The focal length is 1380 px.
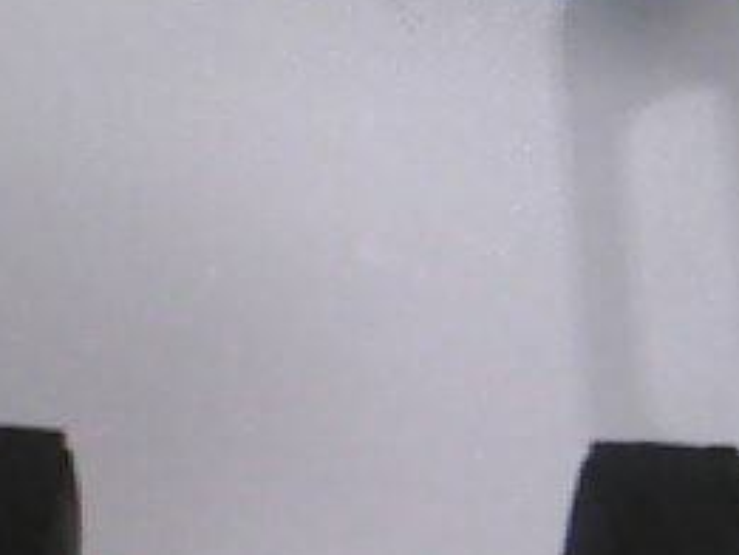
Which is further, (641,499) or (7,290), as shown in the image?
(7,290)

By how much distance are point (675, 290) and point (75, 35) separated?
19.7 centimetres

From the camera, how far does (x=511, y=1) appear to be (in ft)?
1.281

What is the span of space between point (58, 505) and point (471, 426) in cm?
26.9

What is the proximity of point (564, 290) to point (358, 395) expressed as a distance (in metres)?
0.062

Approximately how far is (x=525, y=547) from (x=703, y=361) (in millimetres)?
66

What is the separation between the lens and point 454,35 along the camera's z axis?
1.288 ft

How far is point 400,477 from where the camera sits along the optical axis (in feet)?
1.215

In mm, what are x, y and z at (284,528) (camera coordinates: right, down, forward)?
(-23, 67, 375)

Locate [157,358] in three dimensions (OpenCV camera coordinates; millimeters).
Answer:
(-61, 23, 395)

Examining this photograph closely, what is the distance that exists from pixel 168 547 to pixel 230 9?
158mm

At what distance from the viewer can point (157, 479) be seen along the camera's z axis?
0.386 meters

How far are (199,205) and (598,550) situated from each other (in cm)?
30.5

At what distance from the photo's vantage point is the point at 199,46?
0.412 m

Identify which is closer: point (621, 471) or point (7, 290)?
point (621, 471)

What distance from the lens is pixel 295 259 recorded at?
0.391 m

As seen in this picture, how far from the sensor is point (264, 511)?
1.238ft

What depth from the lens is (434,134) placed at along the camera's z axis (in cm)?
38.8

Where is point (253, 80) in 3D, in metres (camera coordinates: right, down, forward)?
(-0.034, -0.058, 0.406)

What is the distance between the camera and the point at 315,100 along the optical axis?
0.399 metres
